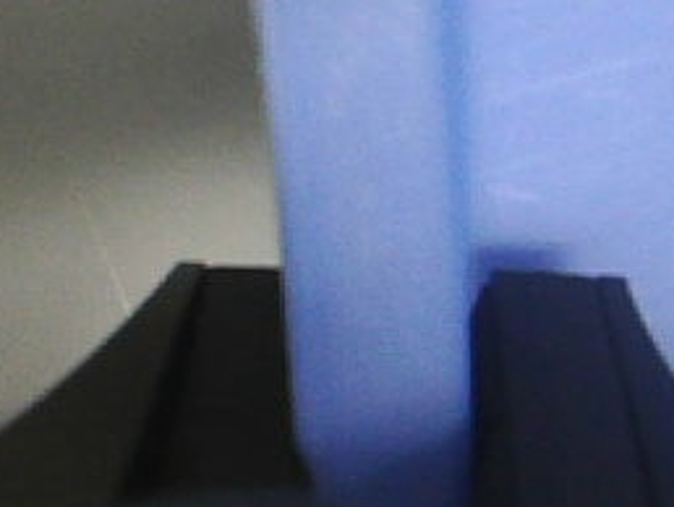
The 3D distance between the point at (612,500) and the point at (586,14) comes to 6.9cm.
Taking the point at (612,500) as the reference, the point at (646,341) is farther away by 2.3cm.
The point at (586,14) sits 13.6cm from the camera.
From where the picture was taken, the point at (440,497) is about 9.8cm away.
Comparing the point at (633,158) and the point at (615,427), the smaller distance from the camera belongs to the point at (615,427).
